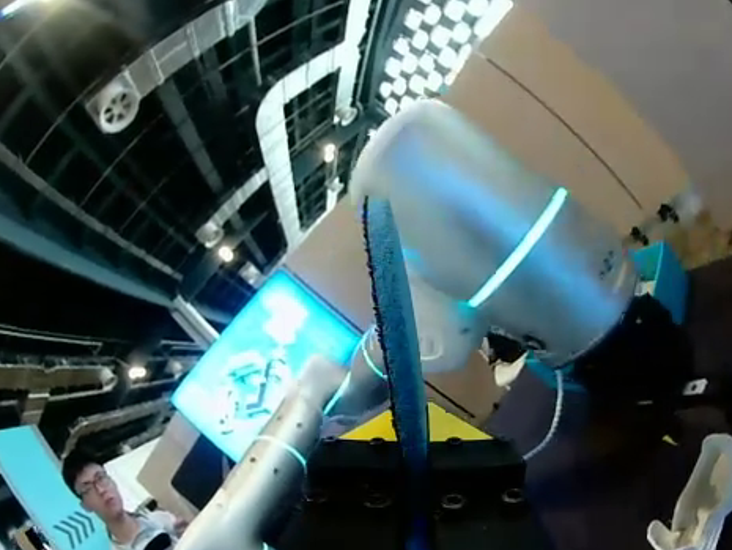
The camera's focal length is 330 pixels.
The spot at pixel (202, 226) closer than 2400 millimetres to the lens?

Nope

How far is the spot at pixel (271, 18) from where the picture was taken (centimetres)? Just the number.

385.4

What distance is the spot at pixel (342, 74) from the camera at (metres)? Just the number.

5.200

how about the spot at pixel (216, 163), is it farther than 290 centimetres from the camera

Yep

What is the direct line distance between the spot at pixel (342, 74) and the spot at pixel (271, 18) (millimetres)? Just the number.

1770

